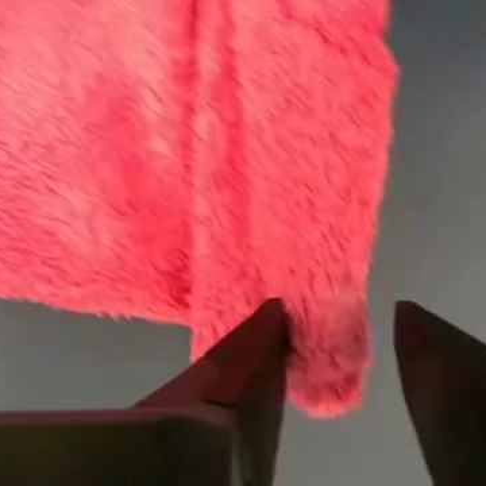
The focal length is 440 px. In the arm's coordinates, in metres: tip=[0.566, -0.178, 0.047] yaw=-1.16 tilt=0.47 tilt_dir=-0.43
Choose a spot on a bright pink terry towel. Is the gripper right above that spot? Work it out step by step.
Bright pink terry towel: pixel (127, 146)
Going straight down, the gripper lands at: (341, 323)
Gap right in the picture ~ -0.050 m
Gap up in the picture ~ 0.046 m
Picture right, in the arm's axes = (cos(yaw), sin(yaw)) = (cos(-1.16), sin(-1.16)) = (0.399, -0.917)
Picture up, in the arm's axes = (-sin(yaw), cos(yaw)) = (0.917, 0.399)
Move = gap right * picture right + gap up * picture up = -0.050 * (0.399, -0.917) + 0.046 * (0.917, 0.399) = (0.022, 0.064) m
Target = tip + move = (0.566, -0.178) + (0.022, 0.064) = (0.588, -0.114) m
Distance to move = sqrt(0.022**2 + 0.064**2) = 0.068 m
Lined up (within 0.02 m)? 0.068 >= 0.02, so no
